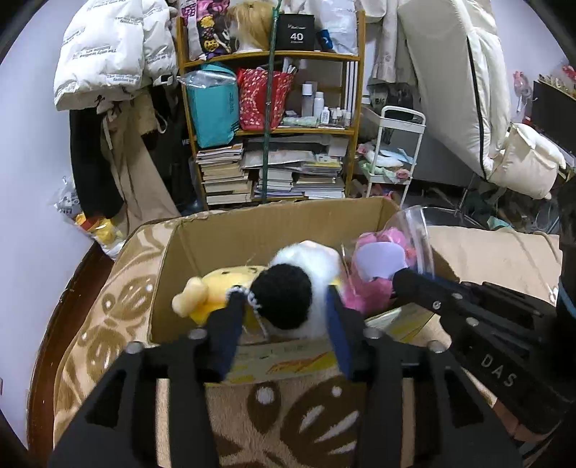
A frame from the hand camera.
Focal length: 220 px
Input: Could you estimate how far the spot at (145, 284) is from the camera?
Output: About 11.5 inches.
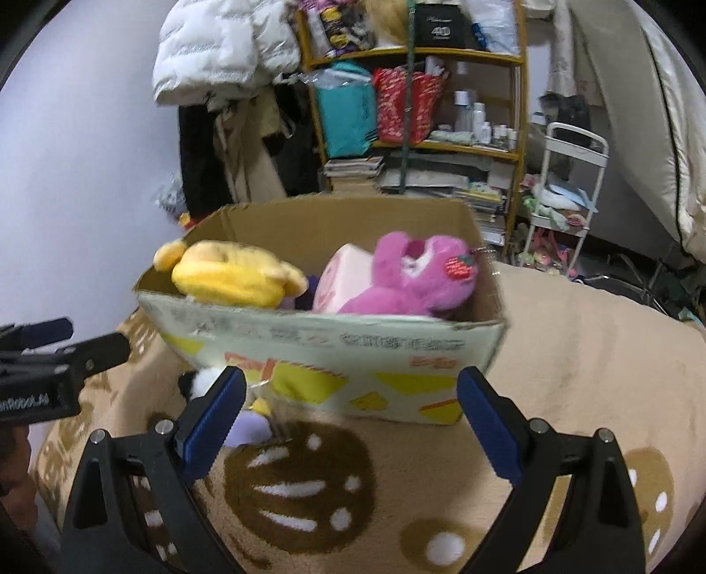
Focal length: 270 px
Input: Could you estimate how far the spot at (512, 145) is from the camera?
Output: About 26.8 inches.
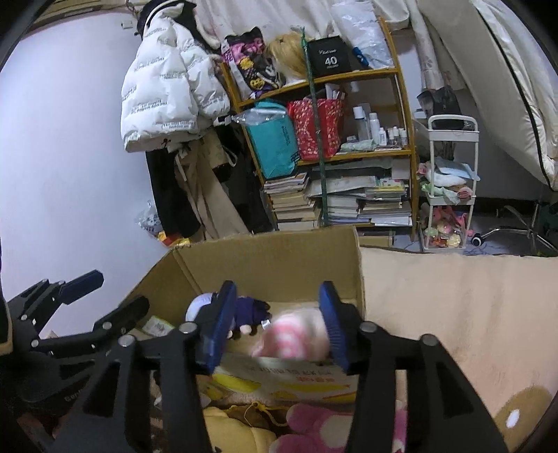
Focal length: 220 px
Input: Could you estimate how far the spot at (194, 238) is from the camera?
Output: About 41.2 inches.
